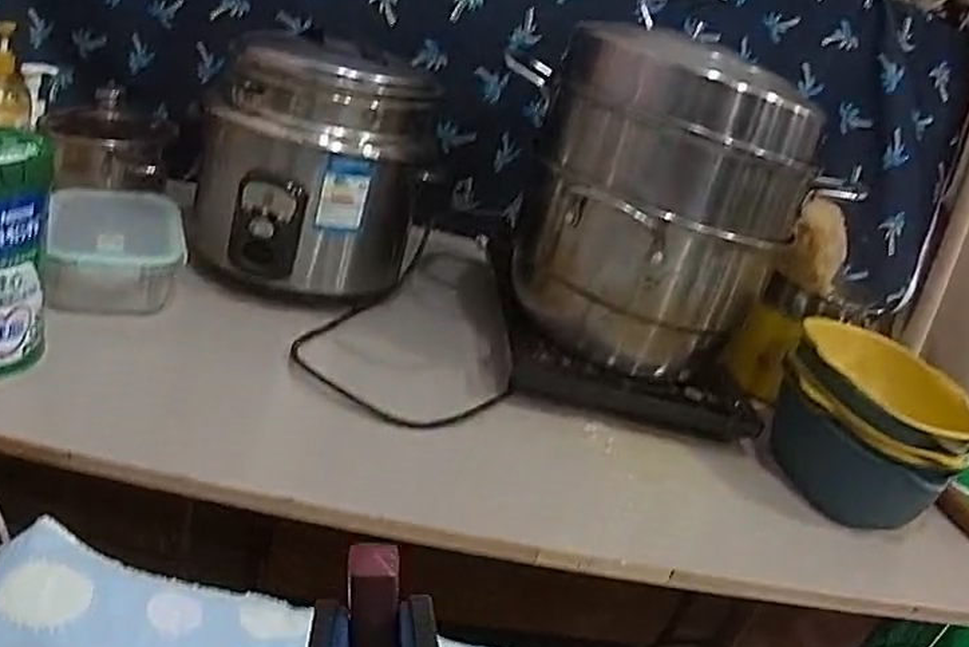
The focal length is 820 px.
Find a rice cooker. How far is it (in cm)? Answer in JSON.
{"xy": [316, 181], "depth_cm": 77.5}
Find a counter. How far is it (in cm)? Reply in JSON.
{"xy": [503, 476], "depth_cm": 67.7}
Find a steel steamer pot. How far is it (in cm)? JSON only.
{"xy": [664, 194], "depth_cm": 68.9}
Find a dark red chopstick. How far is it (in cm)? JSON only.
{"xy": [375, 610], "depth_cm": 11.9}
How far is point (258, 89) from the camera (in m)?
0.761
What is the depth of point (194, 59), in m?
1.011
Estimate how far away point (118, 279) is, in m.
0.732
